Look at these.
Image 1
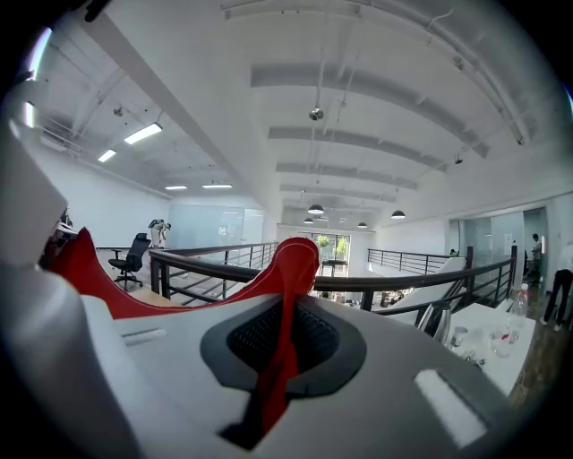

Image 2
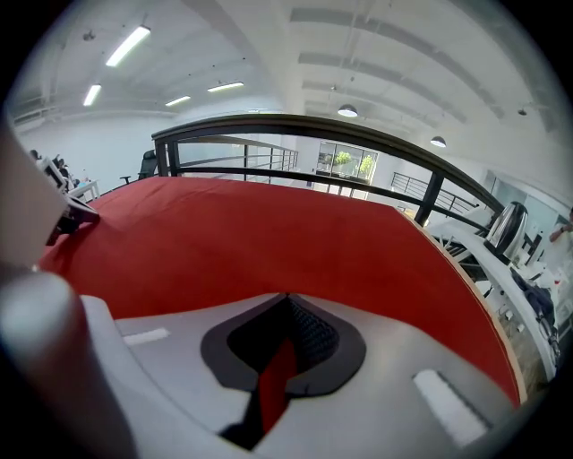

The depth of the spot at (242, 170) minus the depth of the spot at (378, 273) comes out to 43 centimetres.
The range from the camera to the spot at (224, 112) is 398 centimetres.
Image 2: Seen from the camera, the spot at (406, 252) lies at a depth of 20 centimetres.
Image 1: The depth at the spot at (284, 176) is 502 centimetres.
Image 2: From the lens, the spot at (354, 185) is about 54 centimetres away.
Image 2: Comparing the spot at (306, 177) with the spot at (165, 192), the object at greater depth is the spot at (306, 177).
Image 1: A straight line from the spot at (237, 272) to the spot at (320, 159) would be 413 centimetres long.
